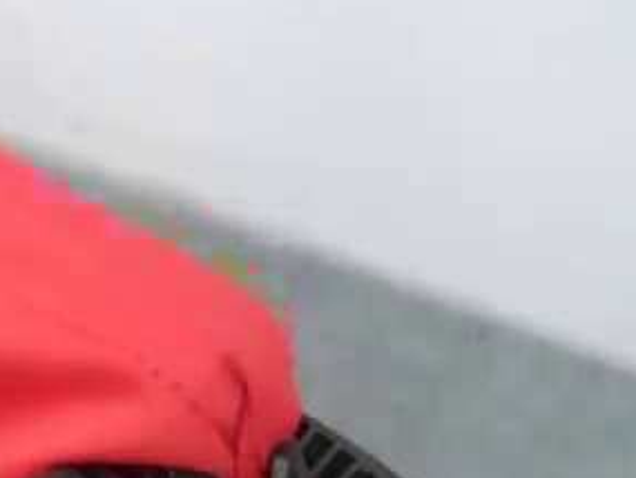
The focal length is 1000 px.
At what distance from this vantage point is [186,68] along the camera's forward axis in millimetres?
513

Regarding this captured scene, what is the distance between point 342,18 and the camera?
1.588 feet

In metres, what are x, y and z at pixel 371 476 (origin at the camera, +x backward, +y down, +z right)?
(-0.115, 0.027, 0.006)

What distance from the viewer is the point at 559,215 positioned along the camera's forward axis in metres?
0.558

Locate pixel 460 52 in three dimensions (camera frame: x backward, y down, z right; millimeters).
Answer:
(-490, -91, 69)

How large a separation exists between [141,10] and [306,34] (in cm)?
8.2

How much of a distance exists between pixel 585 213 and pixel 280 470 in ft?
1.520

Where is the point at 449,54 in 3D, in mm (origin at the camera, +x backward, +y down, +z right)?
(-492, -90, 64)

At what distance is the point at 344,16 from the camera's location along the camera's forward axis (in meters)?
0.484

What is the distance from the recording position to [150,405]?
117 mm

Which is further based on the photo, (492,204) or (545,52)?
(492,204)

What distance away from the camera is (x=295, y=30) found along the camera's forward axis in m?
0.492

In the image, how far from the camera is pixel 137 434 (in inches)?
4.51

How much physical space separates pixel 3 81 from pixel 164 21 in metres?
0.097

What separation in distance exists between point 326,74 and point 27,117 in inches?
6.49

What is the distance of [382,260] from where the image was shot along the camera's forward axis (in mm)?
597

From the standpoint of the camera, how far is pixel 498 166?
0.537 m

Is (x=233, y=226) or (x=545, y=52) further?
(x=233, y=226)

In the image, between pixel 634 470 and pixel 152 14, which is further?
pixel 634 470

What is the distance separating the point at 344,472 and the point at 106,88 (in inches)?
17.13

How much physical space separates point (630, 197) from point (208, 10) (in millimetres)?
245
